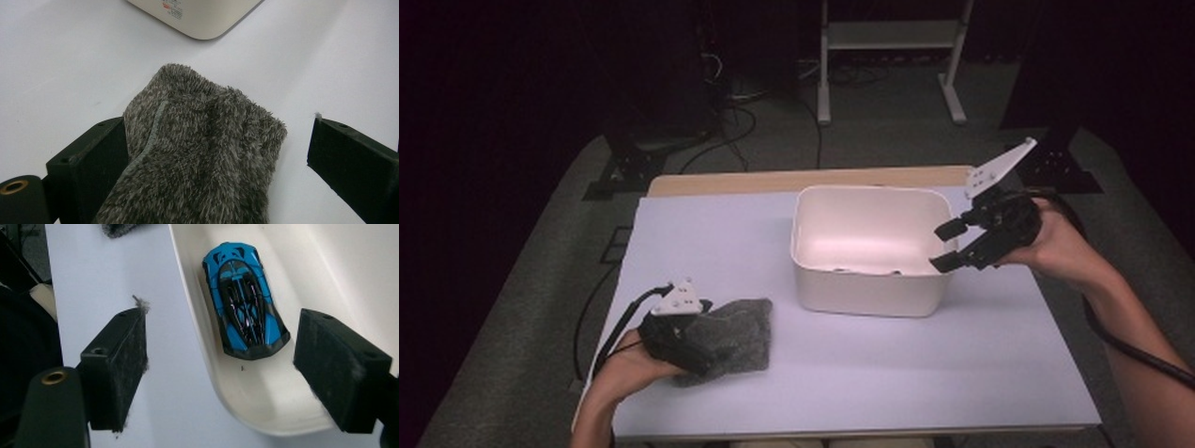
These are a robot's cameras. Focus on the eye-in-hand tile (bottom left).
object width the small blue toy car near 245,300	0.063 meters
